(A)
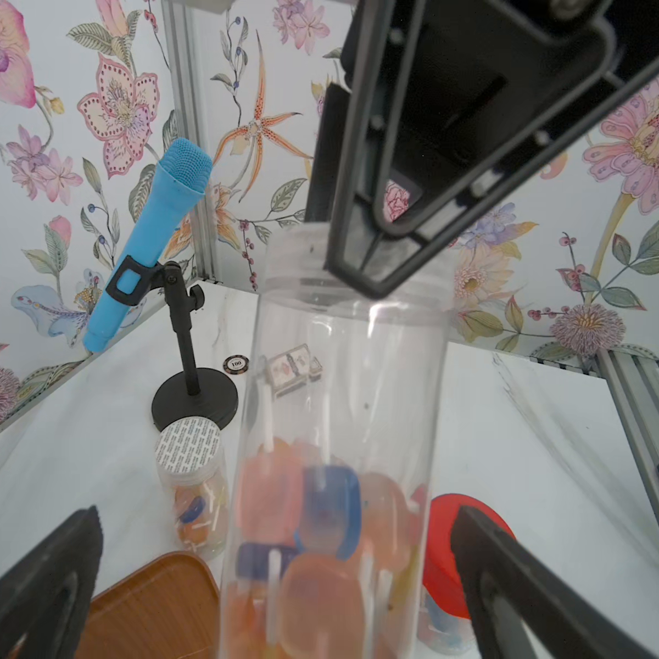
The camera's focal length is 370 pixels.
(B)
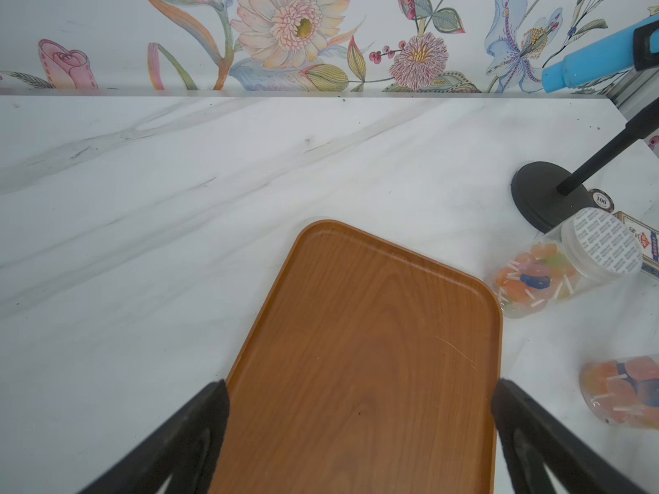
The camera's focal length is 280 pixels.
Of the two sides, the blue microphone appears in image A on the left.
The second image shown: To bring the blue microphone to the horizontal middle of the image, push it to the left.
